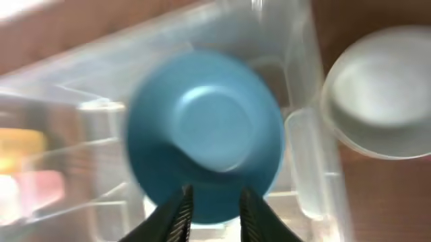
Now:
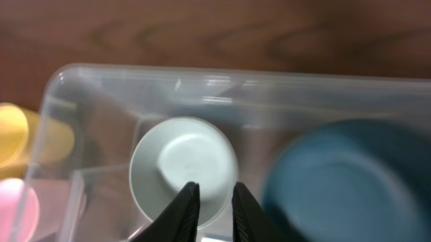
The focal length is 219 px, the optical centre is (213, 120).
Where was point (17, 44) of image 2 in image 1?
out of view
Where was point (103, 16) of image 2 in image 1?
[32, 39]
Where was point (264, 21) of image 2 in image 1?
out of view
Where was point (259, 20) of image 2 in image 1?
out of view
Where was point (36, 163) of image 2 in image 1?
out of view
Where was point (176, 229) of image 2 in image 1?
on the gripper
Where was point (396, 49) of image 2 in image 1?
out of view
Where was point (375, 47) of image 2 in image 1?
out of view
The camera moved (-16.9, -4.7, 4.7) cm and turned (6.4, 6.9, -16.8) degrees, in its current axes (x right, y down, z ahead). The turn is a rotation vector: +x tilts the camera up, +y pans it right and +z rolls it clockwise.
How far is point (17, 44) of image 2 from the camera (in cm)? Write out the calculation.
In image 1: out of view, so can't triangulate
Depth by eye ≈ 38.3 cm
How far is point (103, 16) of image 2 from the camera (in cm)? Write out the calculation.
In image 1: (32, 39)
Lens distortion: small
Corrected for the turn = (32, 39) rotated by (-6.4, -6.9, 16.8) degrees = (25, 4)
Parallax in x = 25 − 103 = -78 px
Pixels from centre = 25 − 213 = -188 px
Depth = (focal length × move right − pixels from centre × move ahead) / parallax = (219 × (-16.9) − (-188) × 4.7) / (-78) = (-3701.1 − (-883.6)) / (-78) = -2817.5 / (-78) = 36.1 cm
